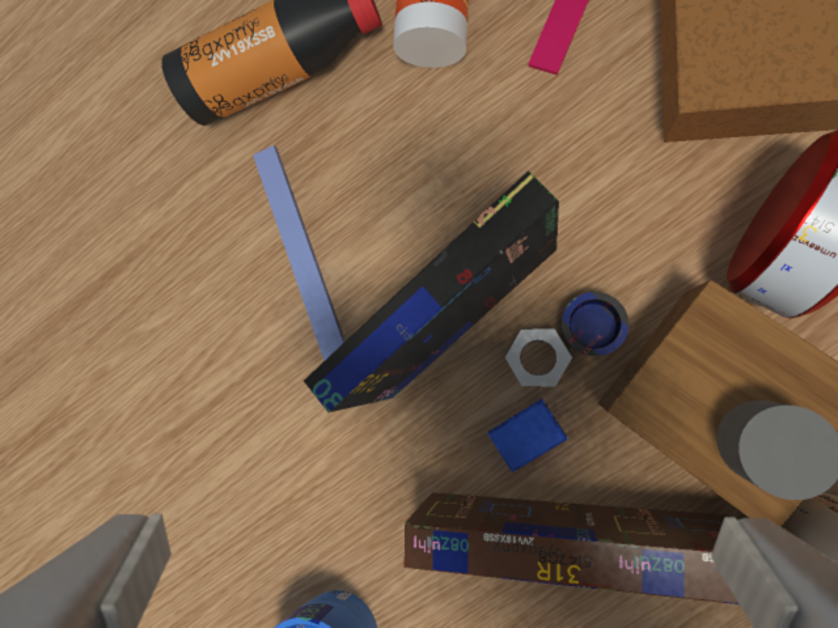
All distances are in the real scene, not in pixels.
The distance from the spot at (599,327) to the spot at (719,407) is 80 mm.
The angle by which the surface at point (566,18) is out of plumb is 90°.
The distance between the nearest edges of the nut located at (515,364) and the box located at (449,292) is 22 mm.
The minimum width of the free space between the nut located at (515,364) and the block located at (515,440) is 7 mm.
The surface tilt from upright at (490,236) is 90°.
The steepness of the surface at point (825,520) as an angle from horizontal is 90°.
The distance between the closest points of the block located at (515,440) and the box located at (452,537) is 18 mm.
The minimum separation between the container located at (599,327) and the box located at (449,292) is 29 mm.
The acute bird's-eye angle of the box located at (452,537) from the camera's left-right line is 1°.
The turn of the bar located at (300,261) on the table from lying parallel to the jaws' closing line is 68°.
